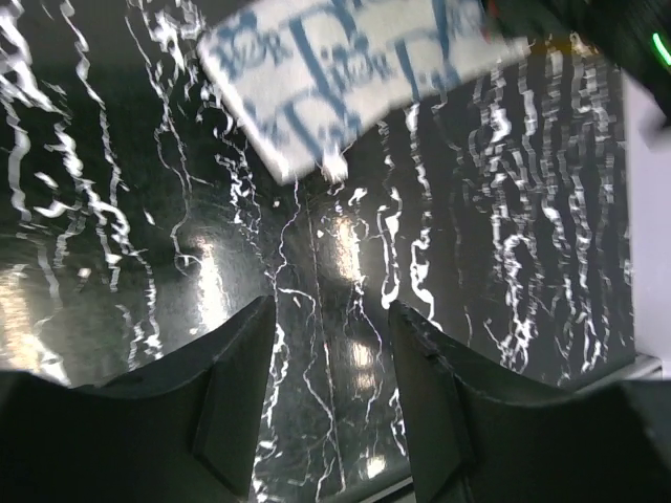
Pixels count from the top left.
The surface at 315,416 lies at a distance from the surface at 50,88 of about 34cm.
Between the surface at 649,362 and the surface at 176,116, the distance is 78cm.
From where the picture was taken, the surface at 640,161 is about 61cm away.
Of the two, the surface at 176,116 and the surface at 315,416, the one nearest the camera is the surface at 176,116.
Between the surface at 640,161 and the surface at 71,483, the distance is 76cm.
Given the surface at 333,481 and the surface at 649,362, the farther one from the lens is the surface at 649,362.
